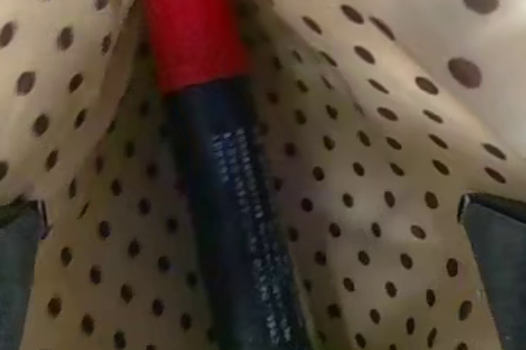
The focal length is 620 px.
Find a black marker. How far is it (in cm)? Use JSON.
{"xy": [241, 260], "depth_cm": 12.2}
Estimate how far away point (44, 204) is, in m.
0.12
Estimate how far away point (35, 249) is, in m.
0.10
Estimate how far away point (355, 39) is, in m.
0.10
